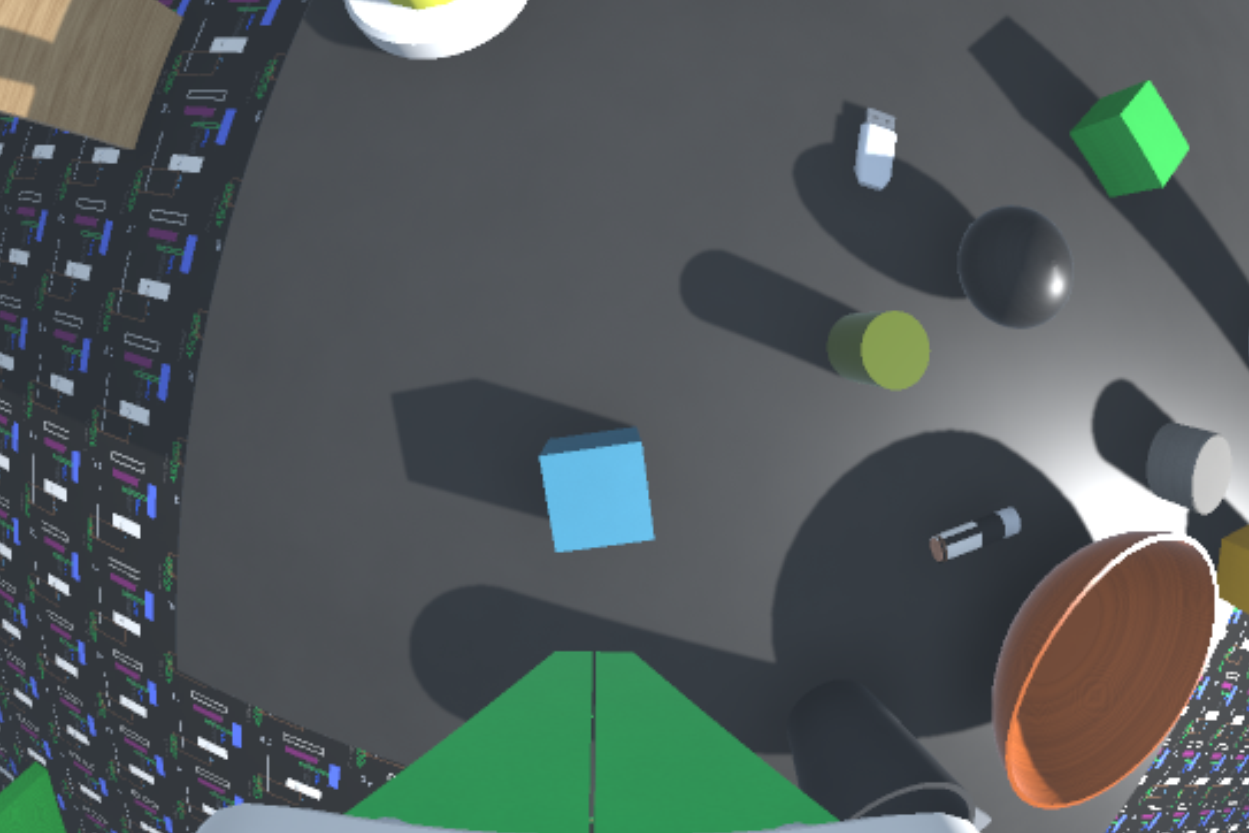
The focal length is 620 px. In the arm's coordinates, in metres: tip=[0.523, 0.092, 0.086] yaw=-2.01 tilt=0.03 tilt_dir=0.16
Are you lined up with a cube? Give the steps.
Cube: at (596, 488)
Where the gripper would land: (601, 495)
Error right in the image ≈ -0.002 m
Error up in the image ≈ 0.002 m
Image right, in the arm's axes = (cos(yaw), sin(yaw)) = (cos(-2.01), sin(-2.01)) = (-0.425, -0.905)
Image up, in the arm's axes = (-sin(yaw), cos(yaw)) = (0.905, -0.425)
Move = error right × image right + error up × image up = -0.002 × (-0.425, -0.905) + 0.002 × (0.905, -0.425) = (0.003, 0.001) m
Goal = tip + move = (0.523, 0.092) + (0.003, 0.001) = (0.526, 0.093) m
Length of the move = √(0.003² + 0.001²) = 0.003 m
Lined up (within 0.02 m)? 0.003 < 0.02, so yes
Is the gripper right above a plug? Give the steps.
Plug: at (875, 150)
Where the gripper would land: (601, 495)
Error right in the image ≈ 0.121 m
Error up in the image ≈ 0.153 m
Image right, in the arm's axes = (cos(yaw), sin(yaw)) = (cos(-2.01), sin(-2.01)) = (-0.425, -0.905)
Image up, in the arm's axes = (-sin(yaw), cos(yaw)) = (0.905, -0.425)
Move = error right × image right + error up × image up = 0.121 × (-0.425, -0.905) + 0.153 × (0.905, -0.425) = (0.087, -0.175) m
Goal = tip + move = (0.523, 0.092) + (0.087, -0.175) = (0.610, -0.083) m
Length of the move = √(0.087² + (-0.175)²) = 0.195 m
Lined up (within 0.02 m)? 0.195 ≥ 0.02, so no
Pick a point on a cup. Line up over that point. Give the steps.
Cup: at (866, 758)
Where the gripper would land: (601, 495)
Error right in the image ≈ 0.114 m
Error up in the image ≈ -0.106 m
Image right, in the arm's axes = (cos(yaw), sin(yaw)) = (cos(-2.01), sin(-2.01)) = (-0.425, -0.905)
Image up, in the arm's axes = (-sin(yaw), cos(yaw)) = (0.905, -0.425)
Move = error right × image right + error up × image up = 0.114 × (-0.425, -0.905) + (-0.106) × (0.905, -0.425) = (-0.144, -0.058) m
Goal = tip + move = (0.523, 0.092) + (-0.144, -0.058) = (0.379, 0.034) m
Length of the move = √((-0.144)² + (-0.058)²) = 0.155 m
Lined up before moving (within 0.02 m)? 0.155 ≥ 0.02, so no
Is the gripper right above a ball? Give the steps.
Ball: at (1015, 268)
Where the gripper would land: (601, 495)
Error right in the image ≈ 0.168 m
Error up in the image ≈ 0.100 m
Image right, in the arm's axes = (cos(yaw), sin(yaw)) = (cos(-2.01), sin(-2.01)) = (-0.425, -0.905)
Image up, in the arm's axes = (-sin(yaw), cos(yaw)) = (0.905, -0.425)
Move = error right × image right + error up × image up = 0.168 × (-0.425, -0.905) + 0.100 × (0.905, -0.425) = (0.019, -0.195) m
Goal = tip + move = (0.523, 0.092) + (0.019, -0.195) = (0.542, -0.103) m
Length of the move = √(0.019² + (-0.195)²) = 0.196 m
Lined up (within 0.02 m)? 0.196 ≥ 0.02, so no
